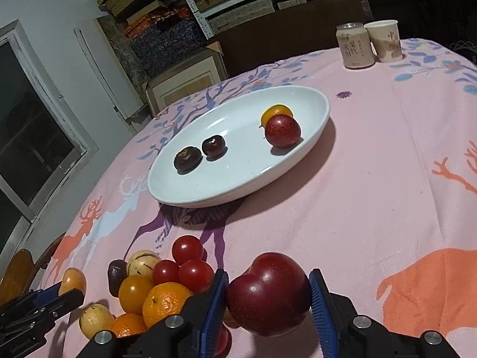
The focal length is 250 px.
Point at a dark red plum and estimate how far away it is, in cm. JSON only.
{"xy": [269, 292], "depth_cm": 10.0}
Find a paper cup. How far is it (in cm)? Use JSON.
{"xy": [384, 39], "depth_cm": 34.3}
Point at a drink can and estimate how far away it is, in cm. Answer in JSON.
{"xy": [355, 45], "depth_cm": 36.2}
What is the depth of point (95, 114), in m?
1.159
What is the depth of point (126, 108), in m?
1.368
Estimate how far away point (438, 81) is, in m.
0.270
